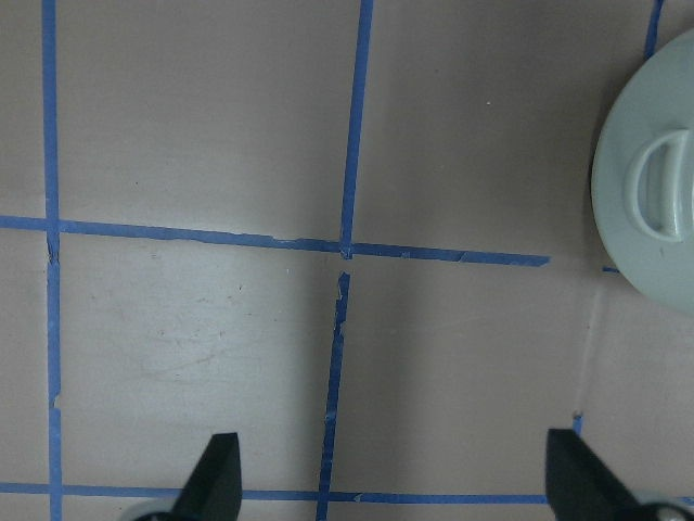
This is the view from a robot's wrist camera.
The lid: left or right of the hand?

right

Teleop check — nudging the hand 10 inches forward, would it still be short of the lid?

no

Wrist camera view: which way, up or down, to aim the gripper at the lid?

up

